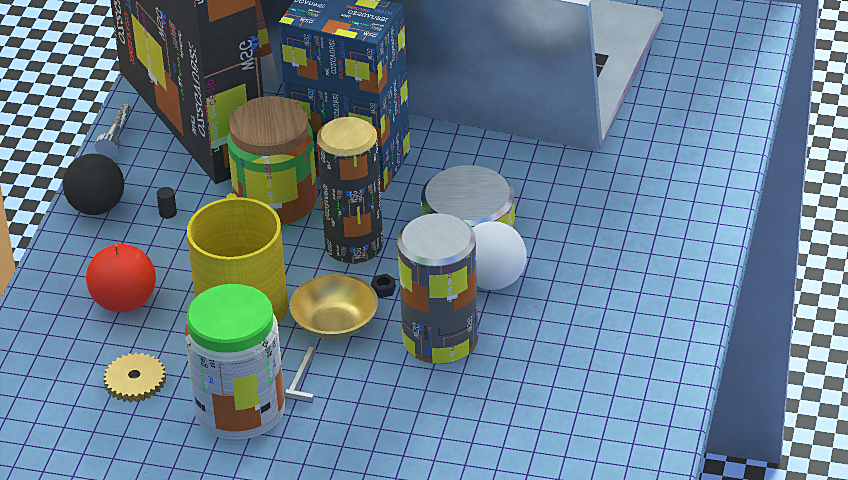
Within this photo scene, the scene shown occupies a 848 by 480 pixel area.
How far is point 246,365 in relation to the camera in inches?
85.12

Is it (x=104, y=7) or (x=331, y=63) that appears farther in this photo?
(x=104, y=7)

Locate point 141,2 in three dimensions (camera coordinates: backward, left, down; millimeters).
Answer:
(-2468, 264, -222)

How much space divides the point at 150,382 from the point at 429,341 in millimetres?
242

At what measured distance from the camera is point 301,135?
7.782 ft

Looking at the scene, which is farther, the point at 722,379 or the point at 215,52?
the point at 722,379

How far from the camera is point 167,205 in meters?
2.429

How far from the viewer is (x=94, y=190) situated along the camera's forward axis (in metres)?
2.409

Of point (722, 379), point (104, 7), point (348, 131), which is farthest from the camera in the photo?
point (104, 7)

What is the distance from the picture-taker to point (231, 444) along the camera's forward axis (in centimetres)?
222.0

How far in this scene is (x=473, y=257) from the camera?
7.300 feet

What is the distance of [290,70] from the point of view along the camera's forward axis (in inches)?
94.62

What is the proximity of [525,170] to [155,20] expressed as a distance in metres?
0.371

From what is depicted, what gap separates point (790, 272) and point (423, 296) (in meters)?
0.882

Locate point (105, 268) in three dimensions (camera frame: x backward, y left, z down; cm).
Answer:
(-231.2, 27.8, 2.5)

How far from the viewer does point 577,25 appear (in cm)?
235.0

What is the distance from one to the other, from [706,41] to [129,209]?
600mm
